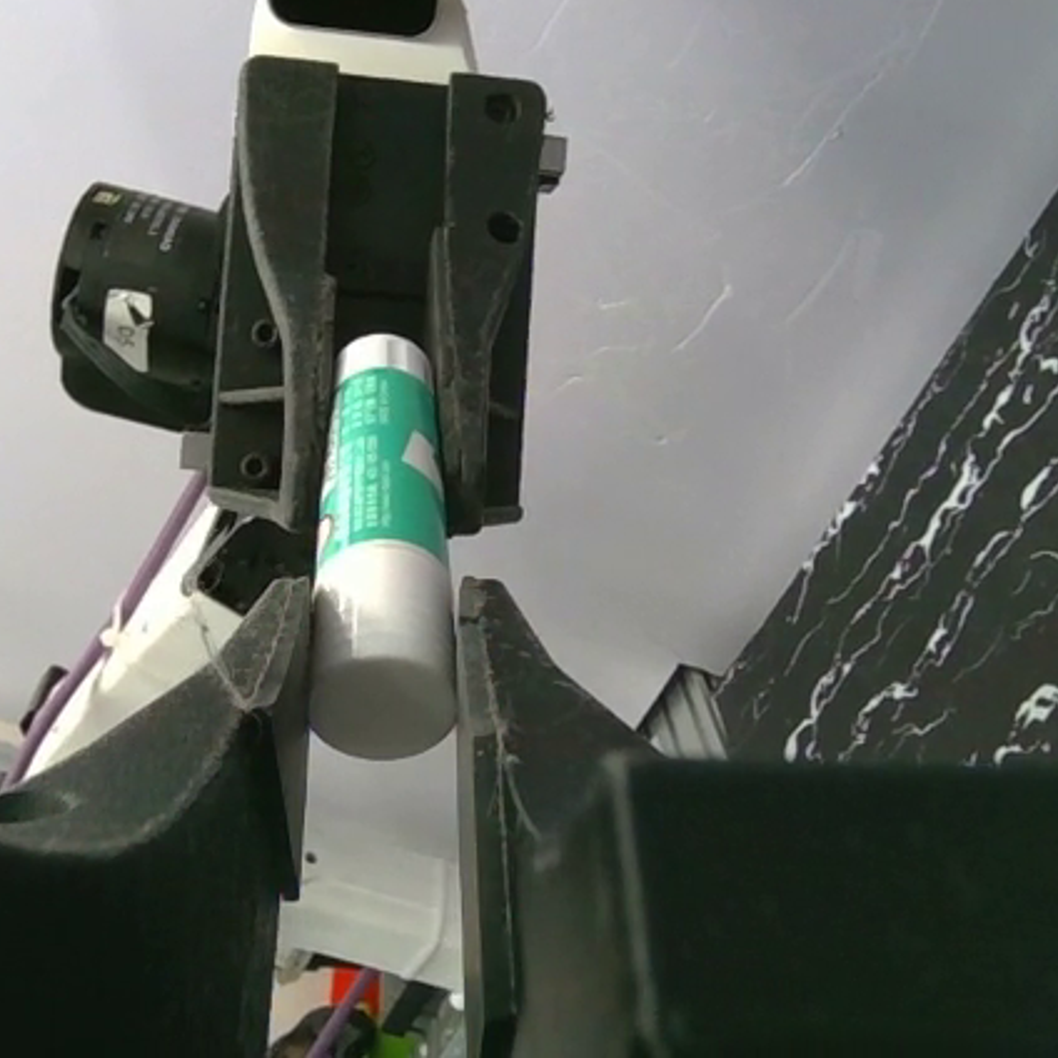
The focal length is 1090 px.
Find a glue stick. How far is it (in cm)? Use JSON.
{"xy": [380, 585], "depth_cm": 14.2}
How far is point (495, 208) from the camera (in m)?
0.23
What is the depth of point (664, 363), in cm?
76.8
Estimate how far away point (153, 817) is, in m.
0.07
